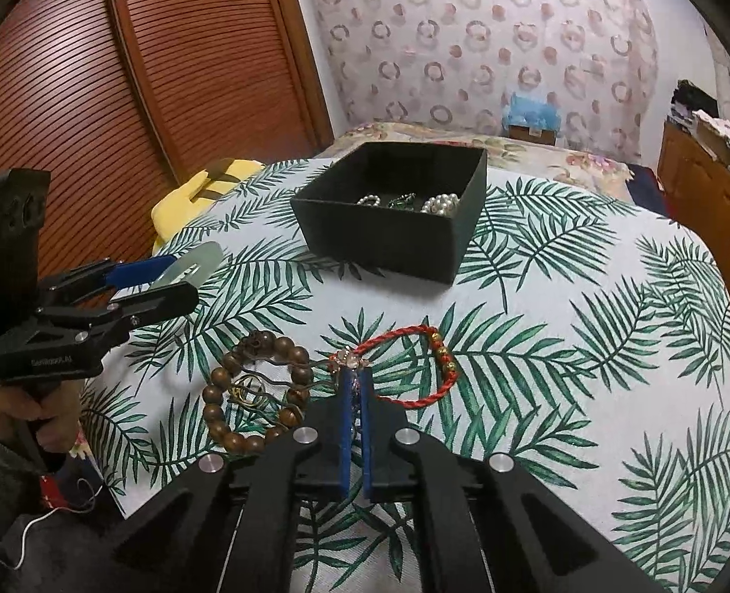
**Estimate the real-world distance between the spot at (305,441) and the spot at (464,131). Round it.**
The distance from the spot at (305,441) to the spot at (464,131) is 222 cm.

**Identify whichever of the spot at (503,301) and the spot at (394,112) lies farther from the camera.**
When the spot at (503,301) and the spot at (394,112) are compared by camera distance, the farther is the spot at (394,112).

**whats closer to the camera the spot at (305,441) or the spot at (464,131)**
Depth-wise, of the spot at (305,441) and the spot at (464,131), the nearer is the spot at (305,441).

